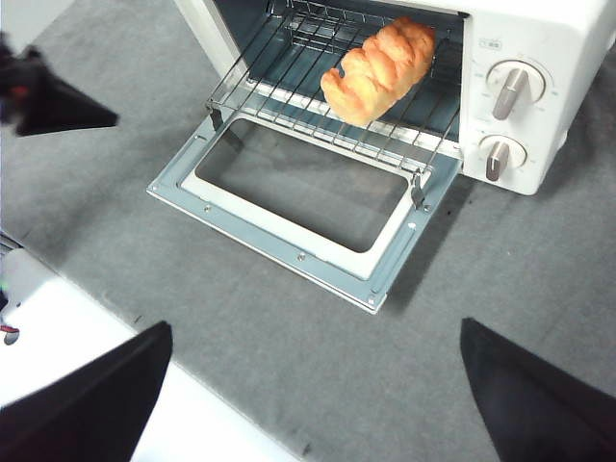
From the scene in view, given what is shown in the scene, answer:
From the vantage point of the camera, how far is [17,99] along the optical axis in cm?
35.9

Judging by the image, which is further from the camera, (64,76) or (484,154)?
(64,76)

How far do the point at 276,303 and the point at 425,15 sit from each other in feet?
0.986

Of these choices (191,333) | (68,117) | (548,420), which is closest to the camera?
(548,420)

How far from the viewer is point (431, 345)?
37.1cm

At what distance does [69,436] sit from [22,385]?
1.545 feet

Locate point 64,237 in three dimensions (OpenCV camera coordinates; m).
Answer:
(-0.308, 0.009, 0.534)

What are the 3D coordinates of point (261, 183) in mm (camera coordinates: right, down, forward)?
(-63, -54, 501)

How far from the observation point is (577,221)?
0.386 m

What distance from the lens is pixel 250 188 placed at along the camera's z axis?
502 mm

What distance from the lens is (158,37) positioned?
0.678 metres

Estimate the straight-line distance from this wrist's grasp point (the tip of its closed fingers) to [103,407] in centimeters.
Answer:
5.6

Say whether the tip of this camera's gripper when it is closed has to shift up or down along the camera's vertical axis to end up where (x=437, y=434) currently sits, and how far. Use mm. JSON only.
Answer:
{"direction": "down", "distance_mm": 130}

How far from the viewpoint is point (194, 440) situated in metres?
0.384

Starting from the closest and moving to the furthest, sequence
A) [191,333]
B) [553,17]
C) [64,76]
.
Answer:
[553,17], [191,333], [64,76]

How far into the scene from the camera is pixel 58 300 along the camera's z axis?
492 millimetres

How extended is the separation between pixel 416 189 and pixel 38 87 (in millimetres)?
331

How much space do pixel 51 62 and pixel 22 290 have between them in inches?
16.46

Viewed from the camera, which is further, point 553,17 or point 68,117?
point 68,117

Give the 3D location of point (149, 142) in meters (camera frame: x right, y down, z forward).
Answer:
(-0.220, -0.115, 0.576)

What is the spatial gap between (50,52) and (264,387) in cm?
69.0

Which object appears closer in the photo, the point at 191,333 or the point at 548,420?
the point at 548,420

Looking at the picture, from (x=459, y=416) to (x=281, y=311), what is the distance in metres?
0.179

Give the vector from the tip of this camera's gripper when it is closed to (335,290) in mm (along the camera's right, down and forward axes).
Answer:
(16, 23, 255)

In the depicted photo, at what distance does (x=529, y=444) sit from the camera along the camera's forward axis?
0.295 ft

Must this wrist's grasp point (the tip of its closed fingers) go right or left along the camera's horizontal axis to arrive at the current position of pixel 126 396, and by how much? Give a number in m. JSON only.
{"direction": "left", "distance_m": 0.043}

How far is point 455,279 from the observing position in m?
0.391
